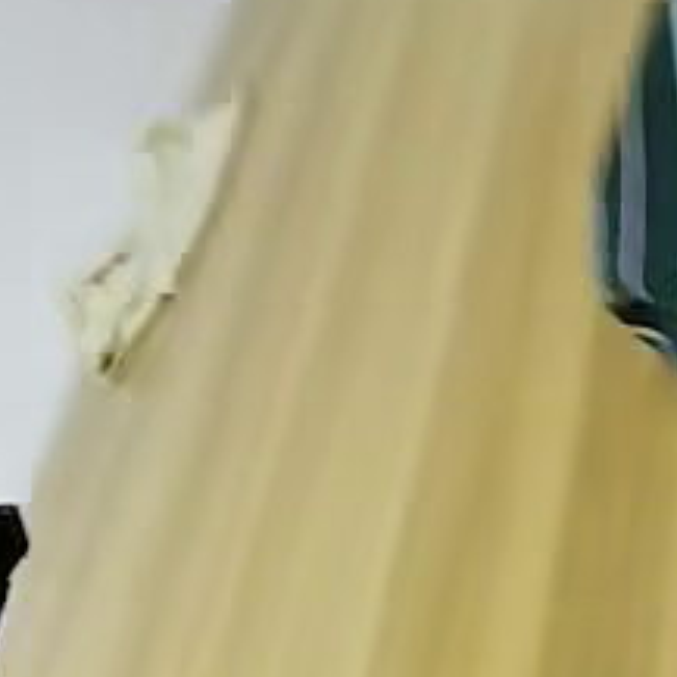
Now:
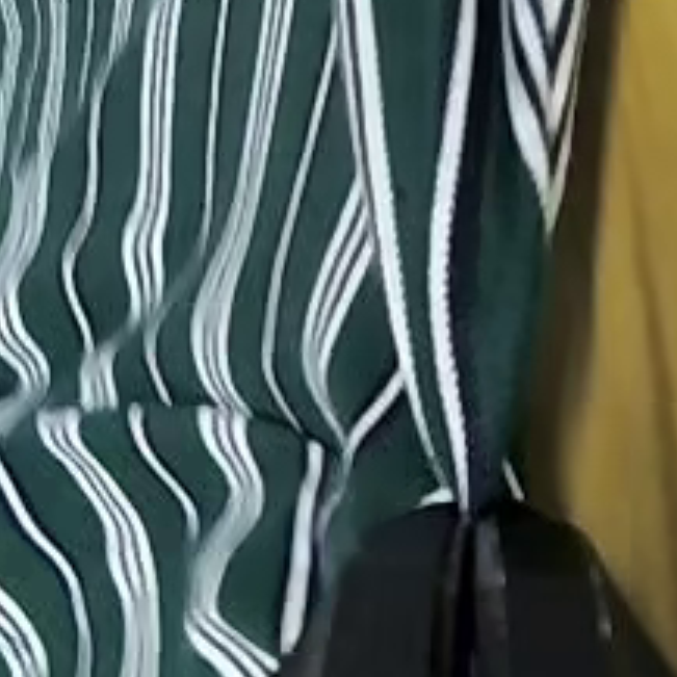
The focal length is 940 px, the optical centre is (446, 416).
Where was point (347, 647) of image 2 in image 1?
on the gripper
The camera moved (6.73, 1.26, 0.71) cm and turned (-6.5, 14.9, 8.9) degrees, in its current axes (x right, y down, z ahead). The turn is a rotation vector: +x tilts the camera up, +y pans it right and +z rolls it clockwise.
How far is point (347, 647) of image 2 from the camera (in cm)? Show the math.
Same point in image 1: it moves with the camera, so can't triangulate
Depth by eye: about 6.8 cm
